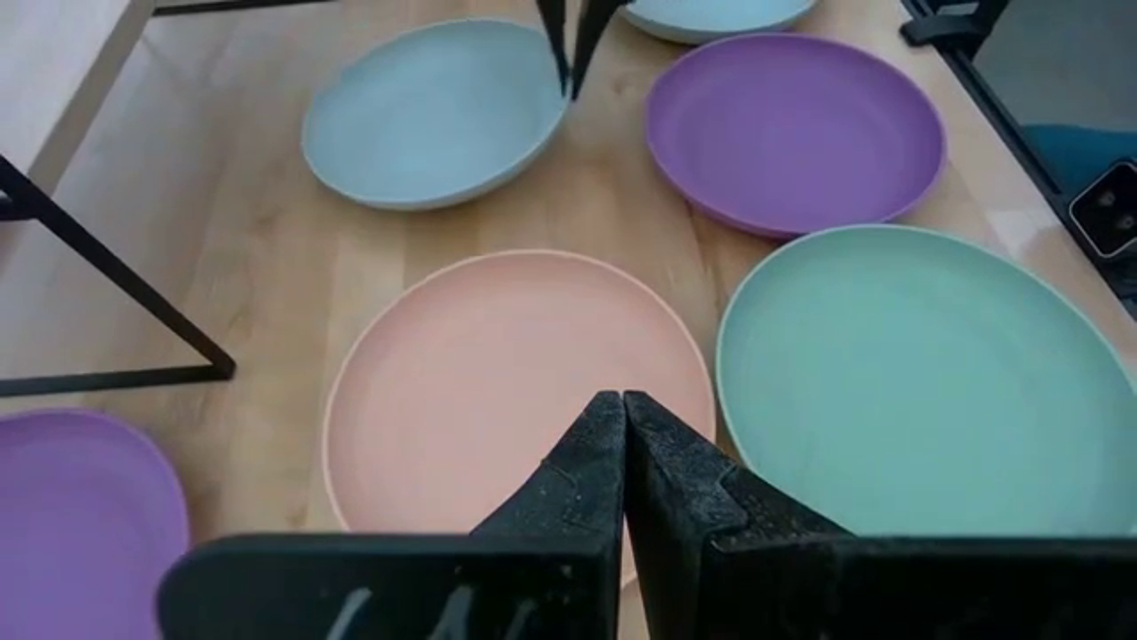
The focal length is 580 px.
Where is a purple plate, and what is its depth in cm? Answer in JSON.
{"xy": [795, 130], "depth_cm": 41.0}
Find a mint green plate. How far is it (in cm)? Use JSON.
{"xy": [930, 408], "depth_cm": 30.1}
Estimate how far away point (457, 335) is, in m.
0.341
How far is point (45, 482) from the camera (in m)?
0.303
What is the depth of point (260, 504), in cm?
29.5
